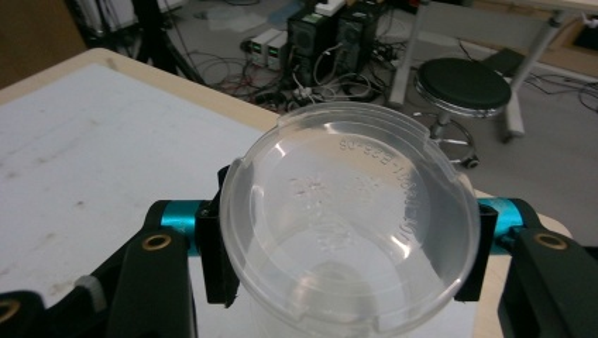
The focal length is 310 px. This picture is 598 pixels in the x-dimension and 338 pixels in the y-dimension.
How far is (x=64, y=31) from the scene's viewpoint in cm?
170.4

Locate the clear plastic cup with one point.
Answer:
(350, 226)

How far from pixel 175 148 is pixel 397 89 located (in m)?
1.436

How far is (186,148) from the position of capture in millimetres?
484

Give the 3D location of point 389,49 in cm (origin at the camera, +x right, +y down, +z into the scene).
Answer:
(60.9, -79.4, 204.2)

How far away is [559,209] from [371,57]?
1.313 meters

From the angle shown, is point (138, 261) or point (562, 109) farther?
point (562, 109)

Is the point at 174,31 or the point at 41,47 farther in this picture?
the point at 174,31

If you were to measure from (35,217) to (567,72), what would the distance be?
276.8 cm

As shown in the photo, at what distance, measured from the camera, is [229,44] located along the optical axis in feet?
6.994

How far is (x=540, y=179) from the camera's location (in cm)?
136.6

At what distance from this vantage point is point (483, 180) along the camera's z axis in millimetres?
1341

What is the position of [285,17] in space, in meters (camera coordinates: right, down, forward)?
(-0.107, -1.222, 2.470)

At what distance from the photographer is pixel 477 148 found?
1.472 metres

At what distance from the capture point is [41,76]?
2.017 feet

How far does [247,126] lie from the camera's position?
1.723ft

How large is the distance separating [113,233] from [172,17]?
245.3 centimetres

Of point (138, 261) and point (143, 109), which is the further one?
point (143, 109)
